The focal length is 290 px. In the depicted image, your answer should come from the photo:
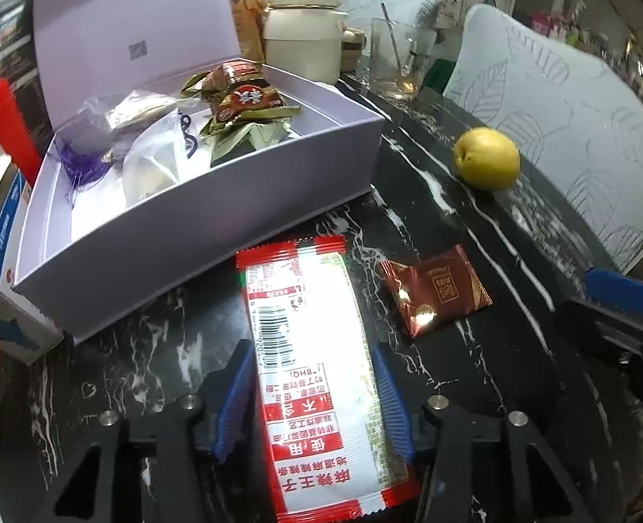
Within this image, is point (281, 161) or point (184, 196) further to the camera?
point (281, 161)

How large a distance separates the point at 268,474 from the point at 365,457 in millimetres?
38

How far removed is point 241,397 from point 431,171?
223 millimetres

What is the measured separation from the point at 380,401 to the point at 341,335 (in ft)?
0.108

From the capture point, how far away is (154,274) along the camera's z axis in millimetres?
126

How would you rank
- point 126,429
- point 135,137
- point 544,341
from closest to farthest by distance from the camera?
point 126,429 < point 544,341 < point 135,137

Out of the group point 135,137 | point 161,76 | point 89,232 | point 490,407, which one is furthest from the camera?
point 161,76

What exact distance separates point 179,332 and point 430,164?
0.767ft

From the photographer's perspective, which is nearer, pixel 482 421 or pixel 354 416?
pixel 482 421

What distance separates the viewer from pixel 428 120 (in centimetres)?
29.6

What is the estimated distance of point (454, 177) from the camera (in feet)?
0.733

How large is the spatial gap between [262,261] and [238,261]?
0.045 ft

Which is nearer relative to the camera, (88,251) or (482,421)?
(482,421)

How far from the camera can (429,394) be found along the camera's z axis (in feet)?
0.264

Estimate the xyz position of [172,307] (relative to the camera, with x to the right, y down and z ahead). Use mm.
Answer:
(-79, 24, 134)

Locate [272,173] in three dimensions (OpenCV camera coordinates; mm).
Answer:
(-24, -44, 134)

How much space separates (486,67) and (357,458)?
522 mm

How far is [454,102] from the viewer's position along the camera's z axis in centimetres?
39.2

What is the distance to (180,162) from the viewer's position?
0.157 meters

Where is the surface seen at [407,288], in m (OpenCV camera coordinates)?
(0.043, 0.013, 0.137)

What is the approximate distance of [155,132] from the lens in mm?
168

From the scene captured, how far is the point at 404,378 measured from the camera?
0.296 ft

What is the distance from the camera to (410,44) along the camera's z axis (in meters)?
0.260
